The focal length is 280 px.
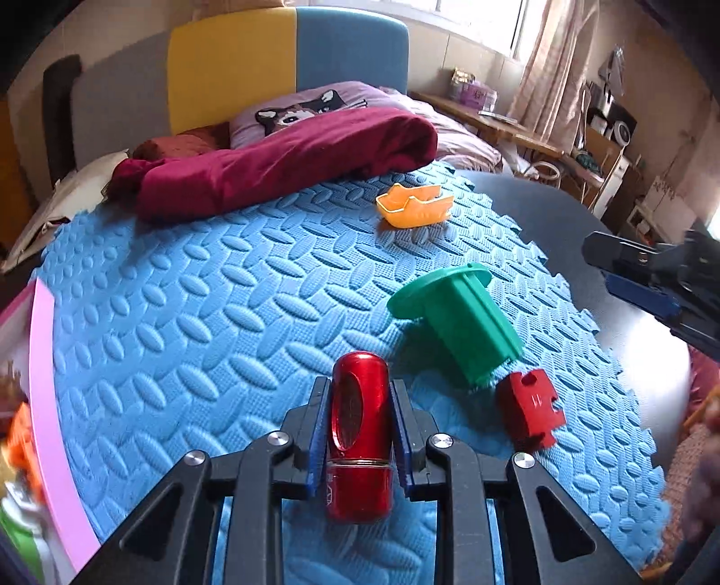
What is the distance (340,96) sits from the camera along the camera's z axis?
1.640ft

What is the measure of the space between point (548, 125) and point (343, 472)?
175.1cm

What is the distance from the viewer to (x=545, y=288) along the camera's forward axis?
0.668ft

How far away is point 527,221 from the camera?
28.4cm

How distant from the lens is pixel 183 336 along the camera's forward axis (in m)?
0.14

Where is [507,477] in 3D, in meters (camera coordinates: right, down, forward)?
(0.044, 0.048, 0.062)

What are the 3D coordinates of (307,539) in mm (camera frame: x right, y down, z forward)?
(-21, 95, 87)

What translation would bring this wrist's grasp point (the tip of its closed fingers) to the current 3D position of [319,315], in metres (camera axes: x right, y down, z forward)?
(-0.021, -0.034, 0.026)

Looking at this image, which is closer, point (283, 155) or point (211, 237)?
point (211, 237)

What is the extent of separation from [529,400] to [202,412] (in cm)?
16.6

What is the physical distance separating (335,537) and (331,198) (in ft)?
0.81

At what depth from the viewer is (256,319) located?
0.491 ft

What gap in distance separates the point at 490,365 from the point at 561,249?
0.825 feet

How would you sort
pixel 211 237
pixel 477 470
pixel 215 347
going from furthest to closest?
1. pixel 211 237
2. pixel 215 347
3. pixel 477 470

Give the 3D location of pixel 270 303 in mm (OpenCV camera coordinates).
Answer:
(-51, -6, 157)

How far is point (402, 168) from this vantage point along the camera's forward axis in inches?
10.41

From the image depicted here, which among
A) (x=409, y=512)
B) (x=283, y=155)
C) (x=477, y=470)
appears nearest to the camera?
(x=477, y=470)

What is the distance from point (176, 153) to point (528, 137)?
1.10 m

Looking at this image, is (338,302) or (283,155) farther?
(283,155)

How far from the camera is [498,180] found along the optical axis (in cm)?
37.5

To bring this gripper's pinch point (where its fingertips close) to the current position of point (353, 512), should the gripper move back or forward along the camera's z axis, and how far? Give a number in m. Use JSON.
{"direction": "back", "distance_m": 0.051}

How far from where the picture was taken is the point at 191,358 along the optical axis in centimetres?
12.9

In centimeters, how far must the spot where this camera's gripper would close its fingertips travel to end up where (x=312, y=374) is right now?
2.3

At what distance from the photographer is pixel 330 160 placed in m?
0.22

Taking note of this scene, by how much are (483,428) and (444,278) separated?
0.08 meters

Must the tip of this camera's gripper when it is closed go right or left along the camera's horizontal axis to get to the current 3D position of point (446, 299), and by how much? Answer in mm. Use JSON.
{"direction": "right", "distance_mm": 45}

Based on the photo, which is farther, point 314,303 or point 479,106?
point 479,106
